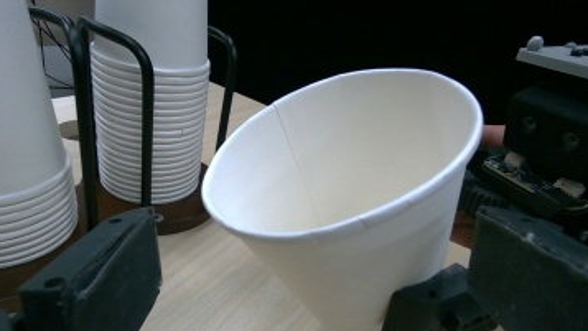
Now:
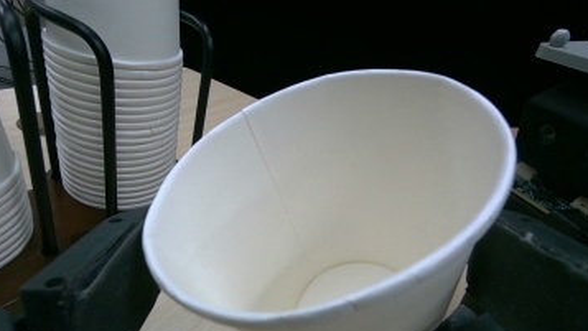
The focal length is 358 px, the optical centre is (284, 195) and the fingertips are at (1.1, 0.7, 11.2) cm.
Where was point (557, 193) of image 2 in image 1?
[543, 176]
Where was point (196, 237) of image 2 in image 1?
[238, 203]
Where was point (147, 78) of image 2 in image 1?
[180, 83]
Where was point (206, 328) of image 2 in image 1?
[232, 307]
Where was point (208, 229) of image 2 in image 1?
[246, 197]
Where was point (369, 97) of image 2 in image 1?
[377, 89]
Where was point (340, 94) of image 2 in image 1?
[351, 89]
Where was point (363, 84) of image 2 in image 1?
[369, 81]
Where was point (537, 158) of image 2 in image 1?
[523, 146]
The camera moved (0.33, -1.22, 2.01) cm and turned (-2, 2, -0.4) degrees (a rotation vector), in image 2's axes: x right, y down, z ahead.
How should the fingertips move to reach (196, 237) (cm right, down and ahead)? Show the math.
In image 1: (238, 203)
Lens distortion: small
Without the rotation = (238, 203) rotated by (2, -2, 0.4) degrees = (225, 190)
Parallax in y = 190 − 237 = -47 px
Pixels from centre = 190 − 195 = -5 px
Depth = (focal length × move down − pixels from centre × move ahead) ÷ parallax = (358 × (-1.22) − (-5) × 2.01) ÷ (-47) = (-436.76 − (-10.05)) ÷ (-47) = -426.71 ÷ (-47) = 9.1 cm
Right of the camera = (x − centre x) × depth ÷ focal length = (196 − 284) × 9.1 ÷ 358 = -2.2 cm
Down from the camera = (y − centre y) × depth ÷ focal length = (237 − 195) × 9.1 ÷ 358 = 1.1 cm
Offset = (right, down, depth) − fingertips = (-2.2, 1.1, 9.1) − (1.1, 0.7, 11.2) = (-3.3, 0.4, -2.1) cm
If I closed now, would that point be between the fingertips? maybe
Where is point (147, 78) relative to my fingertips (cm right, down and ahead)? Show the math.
In image 1: (180, 83)
Lens distortion: small
Without the rotation = (180, 83) rotated by (2, -2, 0.4) degrees = (166, 67)
Parallax in x = 166 − 147 = 19 px
Pixels from centre = 166 − 284 = -118 px
Depth = (focal length × move right − pixels from centre × move ahead) ÷ parallax = (358 × 0.33 − (-118) × 2.01) ÷ 19 = (118.14 − (-237.18)) ÷ 19 = 355.32 ÷ 19 = 18.7 cm
Right of the camera = (x − centre x) × depth ÷ focal length = (147 − 284) × 18.7 ÷ 358 = -7.2 cm
Down from the camera = (y − centre y) × depth ÷ focal length = (78 − 195) × 18.7 ÷ 358 = -6.1 cm
Offset = (right, down, depth) − fingertips = (-7.2, -6.1, 18.7) − (1.1, 0.7, 11.2) = (-8.3, -6.8, 7.5) cm
If I closed now, would that point be between the fingertips? no
